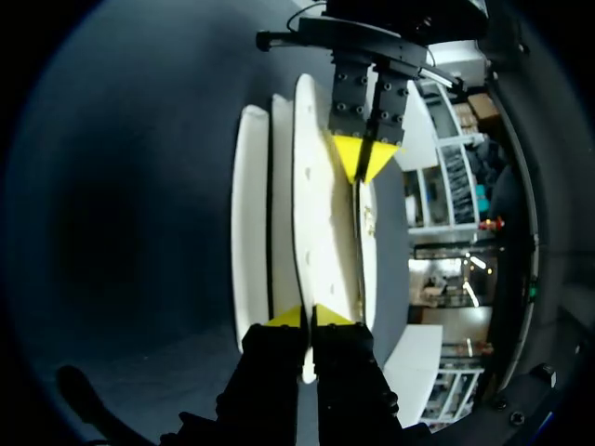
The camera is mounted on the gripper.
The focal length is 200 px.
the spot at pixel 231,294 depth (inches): 4.7
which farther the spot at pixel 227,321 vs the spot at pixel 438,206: spot at pixel 438,206
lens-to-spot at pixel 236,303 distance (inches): 4.7
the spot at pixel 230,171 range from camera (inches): 4.9
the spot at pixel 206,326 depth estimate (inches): 4.0
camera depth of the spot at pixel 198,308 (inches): 3.9
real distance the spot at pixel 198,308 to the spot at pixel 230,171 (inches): 3.6
